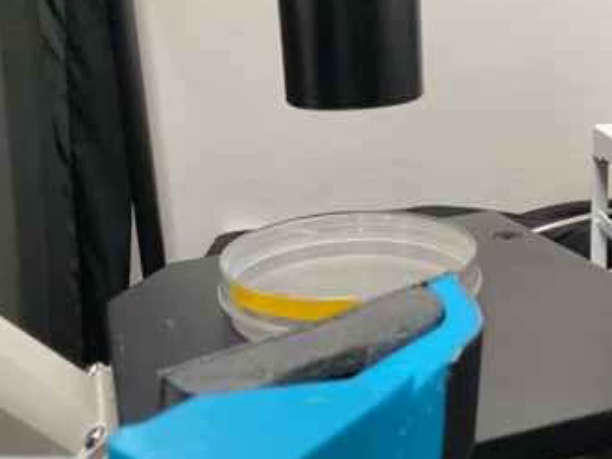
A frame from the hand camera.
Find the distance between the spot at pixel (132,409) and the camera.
approx. 9.3 inches
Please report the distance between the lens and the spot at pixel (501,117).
approx. 40.8 inches
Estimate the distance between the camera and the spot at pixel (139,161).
approx. 38.5 inches
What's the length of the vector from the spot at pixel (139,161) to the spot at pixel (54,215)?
approx. 4.4 inches
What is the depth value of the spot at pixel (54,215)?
approx. 37.3 inches
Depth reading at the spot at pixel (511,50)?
approx. 39.8 inches
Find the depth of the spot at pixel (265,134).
approx. 40.8 inches
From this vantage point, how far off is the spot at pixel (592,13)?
approx. 39.3 inches
